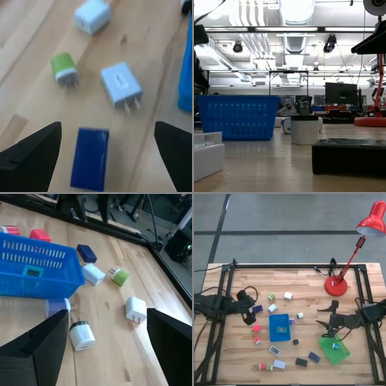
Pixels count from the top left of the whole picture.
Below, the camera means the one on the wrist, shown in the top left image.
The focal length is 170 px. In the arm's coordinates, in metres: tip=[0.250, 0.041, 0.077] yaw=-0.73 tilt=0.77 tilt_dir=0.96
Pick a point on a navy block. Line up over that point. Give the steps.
Navy block: at (90, 158)
Spot straight below the gripper: (111, 147)
Gap right in the image ≈ -0.023 m
Gap up in the image ≈ -0.012 m
Image right, in the arm's axes = (cos(yaw), sin(yaw)) = (cos(-0.73), sin(-0.73)) = (0.745, -0.667)
Image up, in the arm's axes = (-sin(yaw), cos(yaw)) = (0.667, 0.745)
Move = gap right · image right + gap up · image up = -0.023 · (0.745, -0.667) + (-0.012) · (0.667, 0.745) = (-0.025, 0.006) m
Target = tip + move = (0.250, 0.041) + (-0.025, 0.006) = (0.225, 0.047) m
Distance to move = √((-0.025)² + 0.006²) = 0.026 m
Lined up to begin with (within 0.02 m)? 0.026 ≥ 0.02, so no
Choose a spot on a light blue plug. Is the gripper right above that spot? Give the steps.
Light blue plug: at (122, 86)
Spot straight below the gripper: (111, 147)
Gap right in the image ≈ 0.015 m
Gap up in the image ≈ 0.064 m
Image right, in the arm's axes = (cos(yaw), sin(yaw)) = (cos(-0.73), sin(-0.73)) = (0.745, -0.667)
Image up, in the arm's axes = (-sin(yaw), cos(yaw)) = (0.667, 0.745)
Move = gap right · image right + gap up · image up = 0.015 · (0.745, -0.667) + 0.064 · (0.667, 0.745) = (0.054, 0.038) m
Target = tip + move = (0.250, 0.041) + (0.054, 0.038) = (0.304, 0.079) m
Distance to move = √(0.054² + 0.038²) = 0.066 m
Lined up (within 0.02 m)? 0.066 ≥ 0.02, so no
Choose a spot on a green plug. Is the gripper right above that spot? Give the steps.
Green plug: at (63, 67)
Spot straight below the gripper: (111, 147)
Gap right in the image ≈ -0.054 m
Gap up in the image ≈ 0.091 m
Image right, in the arm's axes = (cos(yaw), sin(yaw)) = (cos(-0.73), sin(-0.73)) = (0.745, -0.667)
Image up, in the arm's axes = (-sin(yaw), cos(yaw)) = (0.667, 0.745)
Move = gap right · image right + gap up · image up = -0.054 · (0.745, -0.667) + 0.091 · (0.667, 0.745) = (0.020, 0.104) m
Target = tip + move = (0.250, 0.041) + (0.020, 0.104) = (0.270, 0.145) m
Distance to move = √(0.020² + 0.104²) = 0.106 m
Lined up (within 0.02 m)? 0.106 ≥ 0.02, so no
